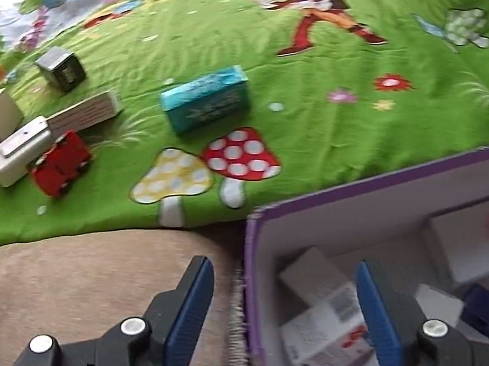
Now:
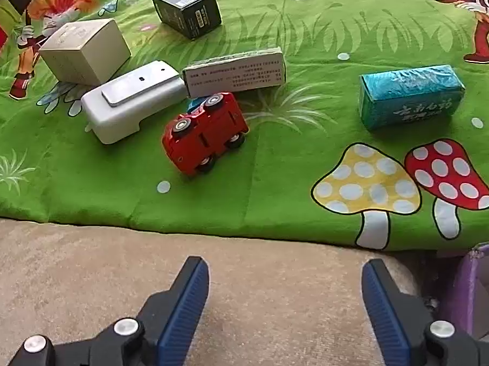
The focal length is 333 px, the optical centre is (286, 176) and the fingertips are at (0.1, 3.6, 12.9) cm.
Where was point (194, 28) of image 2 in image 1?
[65, 84]
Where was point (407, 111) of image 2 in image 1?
[198, 112]
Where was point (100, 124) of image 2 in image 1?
out of view
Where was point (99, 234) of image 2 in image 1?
[1, 252]
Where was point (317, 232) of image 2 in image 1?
[129, 220]
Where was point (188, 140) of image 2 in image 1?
[47, 171]
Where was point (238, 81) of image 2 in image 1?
[82, 120]
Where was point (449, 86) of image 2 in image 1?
[230, 83]
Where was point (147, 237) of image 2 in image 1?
[29, 246]
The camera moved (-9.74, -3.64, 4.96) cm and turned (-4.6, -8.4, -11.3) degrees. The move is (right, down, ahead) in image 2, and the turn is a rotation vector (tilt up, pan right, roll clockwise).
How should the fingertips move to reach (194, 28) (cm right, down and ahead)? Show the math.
Same point in image 1: (65, 84)
Lens distortion: too large to triangulate
Estimated depth ≈ 30.0 cm
Right of the camera ≈ -9.2 cm
Down from the camera ≈ -14.8 cm
From the fingertips = (right, down, depth) - fingertips = (-9.2, -14.8, 30.0) - (0.1, 3.6, 12.9) = (-9.3, -18.4, 17.1) cm
Between the fingers? no
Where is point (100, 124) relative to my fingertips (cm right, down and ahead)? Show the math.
Same point in image 1: out of view, so can't triangulate
Estimated depth ≈ 22.0 cm
Right of the camera ≈ -13.9 cm
Down from the camera ≈ -3.9 cm
From the fingertips = (right, down, depth) - fingertips = (-13.9, -3.9, 22.0) - (0.1, 3.6, 12.9) = (-14.0, -7.5, 9.1) cm
Between the fingers? no
